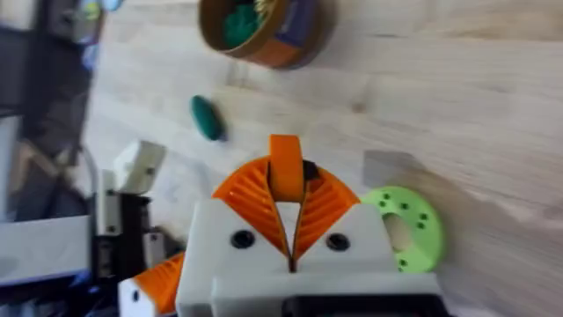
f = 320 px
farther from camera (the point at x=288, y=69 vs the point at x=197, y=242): point at x=288, y=69
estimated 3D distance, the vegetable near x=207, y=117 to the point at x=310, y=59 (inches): 7.3
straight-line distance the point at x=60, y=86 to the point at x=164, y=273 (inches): 82.1
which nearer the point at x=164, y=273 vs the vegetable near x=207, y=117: point at x=164, y=273
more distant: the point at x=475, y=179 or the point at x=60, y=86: point at x=60, y=86
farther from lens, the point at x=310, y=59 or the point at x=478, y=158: point at x=310, y=59
